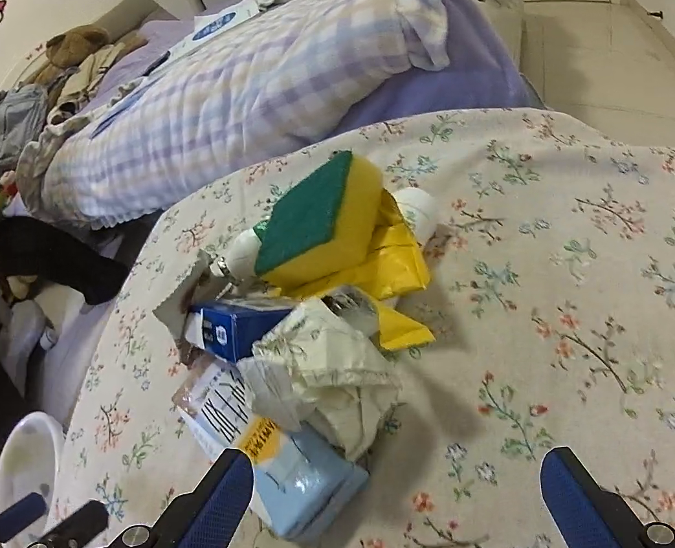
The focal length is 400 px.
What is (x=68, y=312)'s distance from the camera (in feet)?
3.673

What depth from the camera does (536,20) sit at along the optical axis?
147.0cm

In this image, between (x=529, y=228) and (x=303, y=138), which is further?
(x=303, y=138)

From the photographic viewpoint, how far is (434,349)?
21.5cm

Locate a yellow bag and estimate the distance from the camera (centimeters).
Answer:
(396, 272), 20.1 centimeters

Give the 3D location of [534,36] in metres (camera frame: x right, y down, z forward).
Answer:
(0.747, -1.037, 1.305)

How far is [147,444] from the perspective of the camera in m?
0.252

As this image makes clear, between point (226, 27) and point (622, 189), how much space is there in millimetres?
869

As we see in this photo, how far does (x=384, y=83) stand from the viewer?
37.5 cm

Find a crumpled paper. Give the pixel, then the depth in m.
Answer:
(325, 369), 0.146 m

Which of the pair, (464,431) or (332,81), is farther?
(332,81)

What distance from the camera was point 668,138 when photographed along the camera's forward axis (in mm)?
719

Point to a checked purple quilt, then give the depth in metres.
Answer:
(266, 85), 0.400 metres

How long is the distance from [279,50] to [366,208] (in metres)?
0.325

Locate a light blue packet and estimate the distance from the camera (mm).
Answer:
(299, 473), 162 mm

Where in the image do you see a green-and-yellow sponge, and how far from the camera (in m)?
(325, 220), 0.197 m

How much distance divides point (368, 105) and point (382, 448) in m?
0.341

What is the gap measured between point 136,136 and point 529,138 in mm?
589

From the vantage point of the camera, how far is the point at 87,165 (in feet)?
2.288

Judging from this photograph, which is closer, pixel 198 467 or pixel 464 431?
pixel 464 431

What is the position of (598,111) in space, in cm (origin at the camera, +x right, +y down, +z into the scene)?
(67.3, -48.2, 85.5)

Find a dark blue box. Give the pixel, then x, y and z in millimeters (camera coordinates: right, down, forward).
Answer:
(231, 330), at (-48, 24, 175)

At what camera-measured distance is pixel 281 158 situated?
14.78 inches
